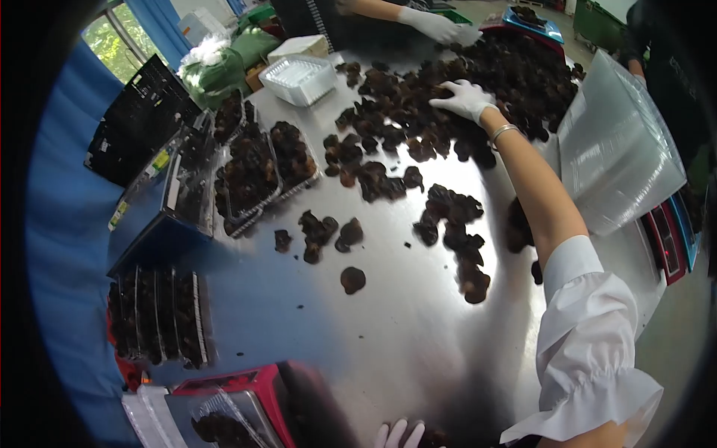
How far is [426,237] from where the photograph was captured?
33.3 cm

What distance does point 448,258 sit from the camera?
324 mm

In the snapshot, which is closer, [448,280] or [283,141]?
[448,280]

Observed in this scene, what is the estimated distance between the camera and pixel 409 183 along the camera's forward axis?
0.370 meters

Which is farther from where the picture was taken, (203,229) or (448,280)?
(203,229)

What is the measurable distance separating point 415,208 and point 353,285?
15.4 cm

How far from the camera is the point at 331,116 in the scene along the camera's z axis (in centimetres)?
53.1

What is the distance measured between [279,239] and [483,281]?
336mm

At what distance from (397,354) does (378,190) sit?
0.847 feet

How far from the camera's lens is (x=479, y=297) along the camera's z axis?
289 mm

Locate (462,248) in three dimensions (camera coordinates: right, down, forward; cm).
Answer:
(12.3, 2.9, 30.8)

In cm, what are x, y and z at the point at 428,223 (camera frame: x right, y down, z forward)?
(7.9, -0.7, 33.4)

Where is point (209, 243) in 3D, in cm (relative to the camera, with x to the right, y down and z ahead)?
(-38.3, 3.7, 42.7)

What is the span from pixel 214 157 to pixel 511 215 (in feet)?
2.378

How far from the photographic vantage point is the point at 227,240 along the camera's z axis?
0.419 metres

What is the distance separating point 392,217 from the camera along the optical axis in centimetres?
36.5

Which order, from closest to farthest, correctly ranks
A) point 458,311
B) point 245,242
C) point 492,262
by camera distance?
1. point 458,311
2. point 492,262
3. point 245,242

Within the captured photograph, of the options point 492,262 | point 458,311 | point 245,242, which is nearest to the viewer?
point 458,311

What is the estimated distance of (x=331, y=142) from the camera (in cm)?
42.8

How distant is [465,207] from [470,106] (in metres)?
0.181

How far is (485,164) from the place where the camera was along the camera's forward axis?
0.363m

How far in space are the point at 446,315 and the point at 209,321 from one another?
0.468 m
